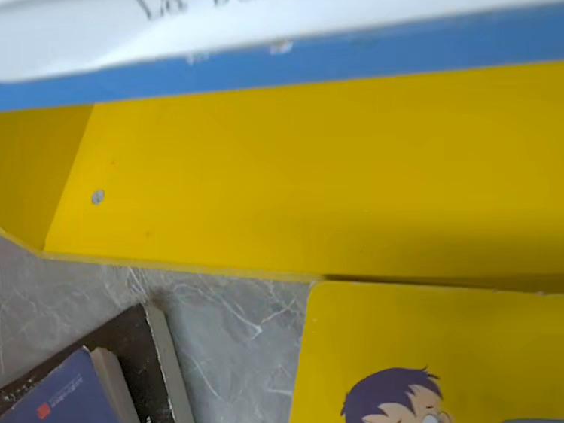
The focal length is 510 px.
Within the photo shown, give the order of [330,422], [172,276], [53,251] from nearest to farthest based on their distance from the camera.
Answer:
[330,422] → [172,276] → [53,251]

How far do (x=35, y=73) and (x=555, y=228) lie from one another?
193 millimetres

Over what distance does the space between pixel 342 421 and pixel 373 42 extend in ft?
0.46

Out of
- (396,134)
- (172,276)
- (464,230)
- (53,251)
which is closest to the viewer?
(464,230)

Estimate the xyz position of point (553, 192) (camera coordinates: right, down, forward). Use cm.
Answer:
(11.0, -0.6, 21.5)

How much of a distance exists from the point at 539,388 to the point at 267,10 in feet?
0.50

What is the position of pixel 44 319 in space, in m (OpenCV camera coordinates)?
(-0.146, 0.063, 0.299)

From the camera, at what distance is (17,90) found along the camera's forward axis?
15.2 centimetres

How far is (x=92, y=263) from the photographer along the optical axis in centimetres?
30.3

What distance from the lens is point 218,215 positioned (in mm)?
271

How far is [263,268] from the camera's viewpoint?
24.7cm

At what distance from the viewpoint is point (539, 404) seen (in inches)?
6.90

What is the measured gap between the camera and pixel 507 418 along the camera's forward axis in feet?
0.58

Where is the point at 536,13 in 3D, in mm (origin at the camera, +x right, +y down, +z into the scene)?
(44, -32, 96)

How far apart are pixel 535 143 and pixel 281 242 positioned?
0.12 m

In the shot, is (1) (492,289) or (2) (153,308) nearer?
(1) (492,289)

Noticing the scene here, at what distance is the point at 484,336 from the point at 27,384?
9.06 inches

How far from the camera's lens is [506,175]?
0.23 metres

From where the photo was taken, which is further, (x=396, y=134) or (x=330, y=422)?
(x=396, y=134)

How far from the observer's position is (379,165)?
25.0cm

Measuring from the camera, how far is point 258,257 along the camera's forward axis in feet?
0.82

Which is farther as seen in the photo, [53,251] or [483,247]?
[53,251]

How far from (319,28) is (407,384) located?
0.445 feet
